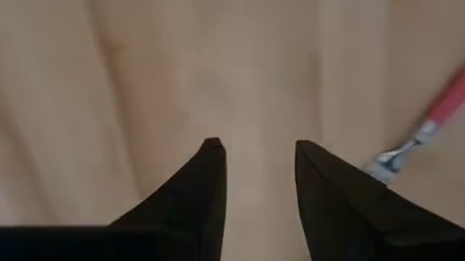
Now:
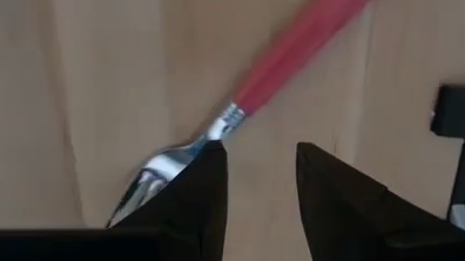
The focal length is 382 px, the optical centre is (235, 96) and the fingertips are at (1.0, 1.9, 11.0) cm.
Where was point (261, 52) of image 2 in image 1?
[442, 91]
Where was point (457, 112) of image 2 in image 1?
out of view
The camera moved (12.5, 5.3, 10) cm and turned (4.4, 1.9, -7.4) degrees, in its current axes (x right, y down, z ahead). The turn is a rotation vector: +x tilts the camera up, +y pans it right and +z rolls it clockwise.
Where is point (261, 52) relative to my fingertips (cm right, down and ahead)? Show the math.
Same point in image 1: (442, 91)
Lens distortion: small
With the camera's turn undone = (442, 91) rotated by (-4.4, -1.9, 7.4) degrees = (424, 146)
Shift in x = 424 − 261 = 163 px
Pixels from centre = 424 − 235 = 189 px
Depth = (focal length × move right − pixels from centre × move ahead) / shift = (382 × 12.5 − 189 × 10) / 163 = (4775 − 1890) / 163 = 2885 / 163 = 17.7 cm
Right of the camera = (x − centre x) × depth / focal length = (261 − 235) × 17.7 / 382 = 1.2 cm
Down from the camera = (y − centre y) × depth / focal length = (52 − 96) × 17.7 / 382 = -2.0 cm
Offset = (right, down, depth) − fingertips = (1.2, -2.0, 17.7) − (1.0, 1.9, 11.0) = (0.2, -3.9, 6.7) cm
Between the fingers? no
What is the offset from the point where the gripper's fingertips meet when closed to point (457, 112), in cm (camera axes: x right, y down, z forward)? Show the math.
Same point in image 1: out of view, so can't triangulate
Estimated depth ≈ 18.3 cm
Right of the camera ≈ 10.8 cm
Down from the camera ≈ 0.8 cm
Offset = (right, down, depth) − fingertips = (10.8, 0.8, 18.3) − (1.0, 1.9, 11.0) = (9.8, -1.1, 7.3) cm
Between the fingers? no
